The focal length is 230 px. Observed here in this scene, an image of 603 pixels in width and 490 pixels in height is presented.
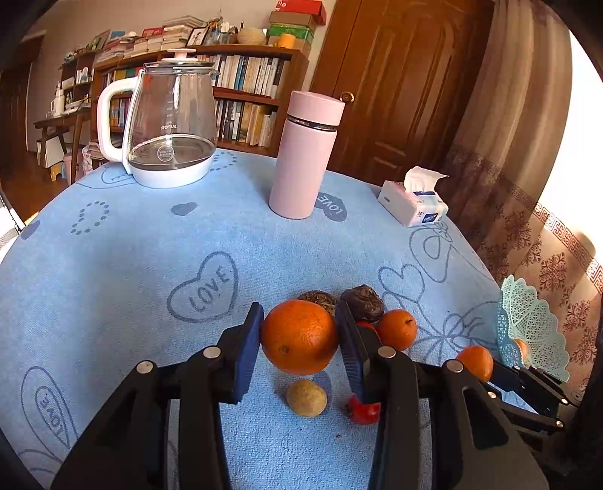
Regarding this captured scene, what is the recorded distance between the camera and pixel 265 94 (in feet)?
3.036

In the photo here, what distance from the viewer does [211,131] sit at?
1.014ft

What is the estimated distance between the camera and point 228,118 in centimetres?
102.4

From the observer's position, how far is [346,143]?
1141mm

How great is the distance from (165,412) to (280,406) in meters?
0.099

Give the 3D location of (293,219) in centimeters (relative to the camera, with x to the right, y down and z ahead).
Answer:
(-0.8, -3.8, 30.3)

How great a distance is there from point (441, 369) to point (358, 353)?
0.109 feet

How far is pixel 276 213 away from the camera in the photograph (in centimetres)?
30.5

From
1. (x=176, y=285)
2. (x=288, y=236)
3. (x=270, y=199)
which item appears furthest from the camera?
(x=270, y=199)

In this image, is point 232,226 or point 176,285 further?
point 232,226

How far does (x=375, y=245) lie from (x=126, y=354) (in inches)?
11.96

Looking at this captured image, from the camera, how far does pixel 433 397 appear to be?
0.199 ft

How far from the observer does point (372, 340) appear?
0.280ft

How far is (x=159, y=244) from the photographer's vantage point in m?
0.207

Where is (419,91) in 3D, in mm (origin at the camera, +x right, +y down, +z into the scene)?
(626, -818, 879)

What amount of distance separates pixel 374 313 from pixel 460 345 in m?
0.135

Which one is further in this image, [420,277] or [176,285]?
[420,277]
